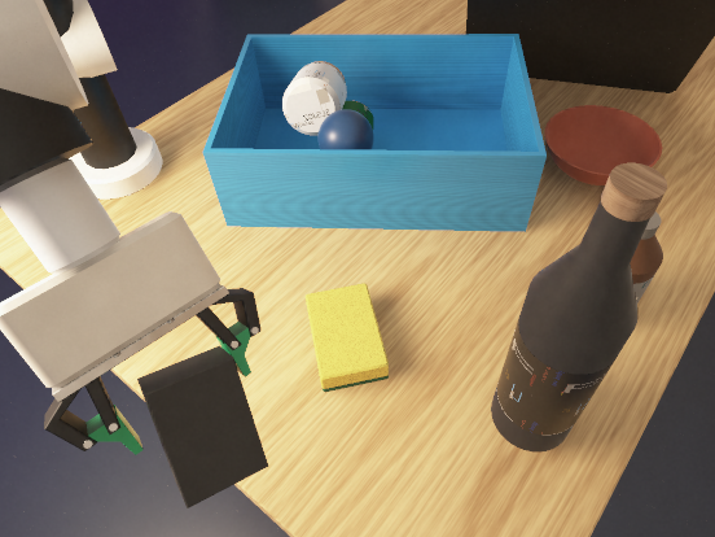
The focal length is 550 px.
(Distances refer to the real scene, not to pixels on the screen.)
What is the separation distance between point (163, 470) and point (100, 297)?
1.003 m

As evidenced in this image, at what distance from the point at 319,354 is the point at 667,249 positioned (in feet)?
1.439

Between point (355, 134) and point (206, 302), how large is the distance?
352mm

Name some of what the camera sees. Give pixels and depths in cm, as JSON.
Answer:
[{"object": "bowl", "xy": [599, 142], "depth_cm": 77.2}, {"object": "box", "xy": [204, 423], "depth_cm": 33.4}, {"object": "laptop", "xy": [600, 26], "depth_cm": 75.2}, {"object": "jar", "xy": [314, 96], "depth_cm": 66.0}]

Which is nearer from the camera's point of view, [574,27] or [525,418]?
[525,418]

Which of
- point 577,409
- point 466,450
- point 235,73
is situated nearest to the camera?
point 577,409

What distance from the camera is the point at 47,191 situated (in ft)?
0.919

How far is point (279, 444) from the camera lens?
52.7 centimetres

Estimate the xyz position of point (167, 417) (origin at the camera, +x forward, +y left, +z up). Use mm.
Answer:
(323, 111, -87)

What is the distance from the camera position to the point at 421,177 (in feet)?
2.054

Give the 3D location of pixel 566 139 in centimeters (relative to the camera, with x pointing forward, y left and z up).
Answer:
(77.0, -29.6, 18.2)

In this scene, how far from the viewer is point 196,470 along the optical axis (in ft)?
1.097

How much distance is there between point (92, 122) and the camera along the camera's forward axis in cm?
69.0

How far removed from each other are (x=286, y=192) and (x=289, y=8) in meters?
2.114

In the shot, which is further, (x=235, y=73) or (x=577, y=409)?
(x=235, y=73)

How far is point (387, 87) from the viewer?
0.825 meters

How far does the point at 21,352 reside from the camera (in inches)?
11.47

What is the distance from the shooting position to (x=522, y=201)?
64.5 centimetres
